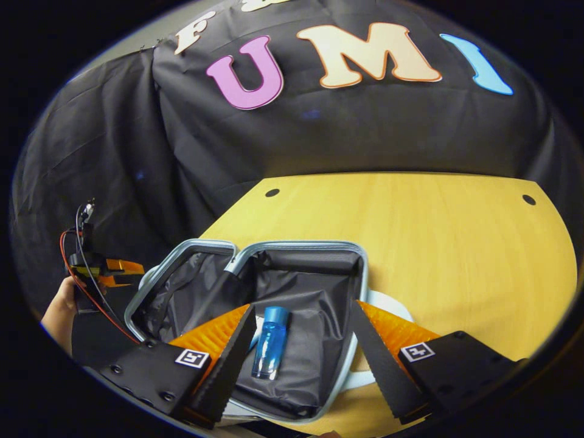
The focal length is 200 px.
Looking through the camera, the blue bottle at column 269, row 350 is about 222 mm away.
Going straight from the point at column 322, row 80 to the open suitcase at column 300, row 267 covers 576 mm.
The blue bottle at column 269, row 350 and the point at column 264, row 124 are 694 mm apart.
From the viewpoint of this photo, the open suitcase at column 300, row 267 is 334 mm away.
